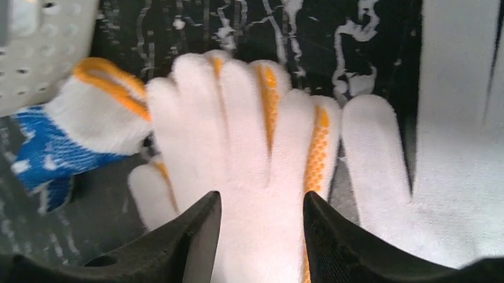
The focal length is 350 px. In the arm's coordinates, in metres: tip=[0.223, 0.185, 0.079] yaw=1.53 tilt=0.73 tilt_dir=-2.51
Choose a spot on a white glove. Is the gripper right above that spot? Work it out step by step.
White glove: at (477, 203)
Where the gripper would land: (312, 161)
Offset right in the picture: about 0.083 m
Offset up in the picture: about -0.009 m
Picture right, in the arm's axes = (cos(yaw), sin(yaw)) = (cos(1.53), sin(1.53)) = (0.041, 0.999)
Picture up, in the arm's axes = (-sin(yaw), cos(yaw)) = (-0.999, 0.041)
Move = offset right * picture right + offset up * picture up = 0.083 * (0.041, 0.999) + (-0.009) * (-0.999, 0.041) = (0.012, 0.083) m
Target = tip + move = (0.223, 0.185) + (0.012, 0.083) = (0.235, 0.268) m
Length of the move = sqrt(0.012^2 + 0.083^2) = 0.084 m
Lined up (within 0.02 m)? 0.084 >= 0.02, so no
